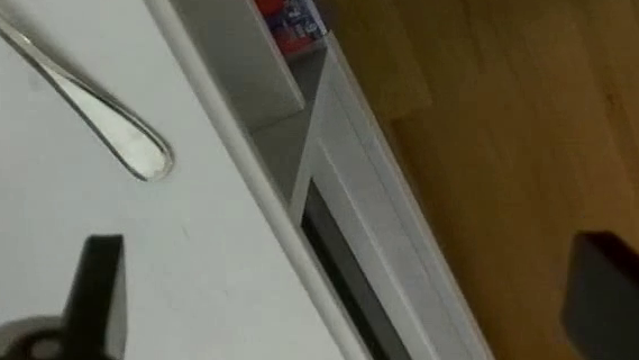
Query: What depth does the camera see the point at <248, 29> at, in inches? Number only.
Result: 18.0
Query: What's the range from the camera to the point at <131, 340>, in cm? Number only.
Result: 41.5
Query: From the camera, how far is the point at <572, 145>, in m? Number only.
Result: 1.149
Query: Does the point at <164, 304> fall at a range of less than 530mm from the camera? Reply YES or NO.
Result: YES
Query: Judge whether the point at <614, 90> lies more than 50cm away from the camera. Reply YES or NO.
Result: YES
